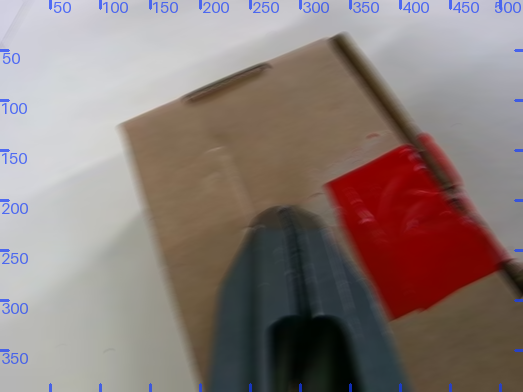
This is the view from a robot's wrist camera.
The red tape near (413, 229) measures 3 centimeters across.
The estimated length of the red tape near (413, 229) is 4 centimeters.
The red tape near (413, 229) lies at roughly 9 centimeters from the camera.
